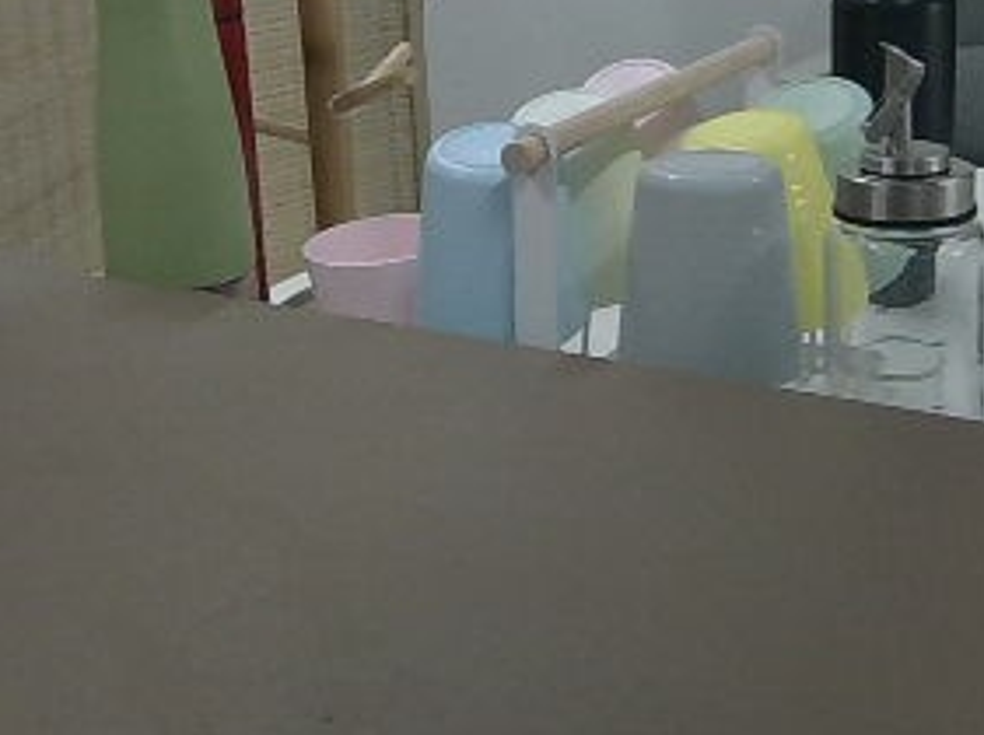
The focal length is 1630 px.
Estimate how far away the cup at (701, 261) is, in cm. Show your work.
True span ≈ 6.1 cm
Edge pixels: (632, 253), (792, 272)
Span in pixels = sqrt((792 - 632)^2 + (272 - 253)^2) = 161 px
Depth = focal length * true span / span in pixels = 1630 * 6.1 / 161 = 61.8 cm
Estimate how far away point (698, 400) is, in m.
0.552
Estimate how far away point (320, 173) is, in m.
0.900
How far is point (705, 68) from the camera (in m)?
0.751
